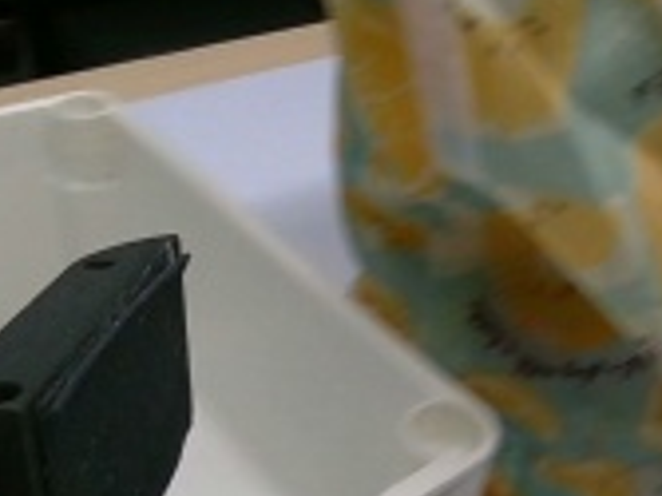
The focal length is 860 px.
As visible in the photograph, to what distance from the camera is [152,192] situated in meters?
0.272

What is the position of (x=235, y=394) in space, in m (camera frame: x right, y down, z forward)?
(-0.028, 0.044, 0.259)

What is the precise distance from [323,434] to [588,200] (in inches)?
4.37

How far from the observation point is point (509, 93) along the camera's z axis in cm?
13.2

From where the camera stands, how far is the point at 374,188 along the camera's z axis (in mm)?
223

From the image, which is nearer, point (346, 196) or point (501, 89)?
point (501, 89)

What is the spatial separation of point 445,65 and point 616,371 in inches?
4.11

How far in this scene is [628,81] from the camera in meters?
0.138

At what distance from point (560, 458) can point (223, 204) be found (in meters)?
0.113

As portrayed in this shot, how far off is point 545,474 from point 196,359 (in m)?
0.115

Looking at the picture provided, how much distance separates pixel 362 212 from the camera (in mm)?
239

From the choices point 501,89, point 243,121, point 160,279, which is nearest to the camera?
point 160,279

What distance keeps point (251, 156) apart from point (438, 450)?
279mm

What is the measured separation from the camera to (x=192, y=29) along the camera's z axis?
1.128 meters

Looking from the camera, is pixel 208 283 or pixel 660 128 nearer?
pixel 660 128

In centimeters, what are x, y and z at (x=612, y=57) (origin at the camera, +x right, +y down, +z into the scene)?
(4.6, -3.1, 13.6)

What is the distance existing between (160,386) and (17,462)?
0.95 inches

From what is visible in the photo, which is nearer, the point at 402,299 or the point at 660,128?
the point at 660,128

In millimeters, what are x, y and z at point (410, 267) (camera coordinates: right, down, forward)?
(22, 6, 234)

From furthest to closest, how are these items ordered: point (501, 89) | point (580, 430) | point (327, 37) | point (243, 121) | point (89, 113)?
1. point (327, 37)
2. point (243, 121)
3. point (89, 113)
4. point (580, 430)
5. point (501, 89)

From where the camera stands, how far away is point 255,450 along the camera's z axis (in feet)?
0.839

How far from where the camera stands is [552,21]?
0.134 m

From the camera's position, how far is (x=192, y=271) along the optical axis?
0.264m
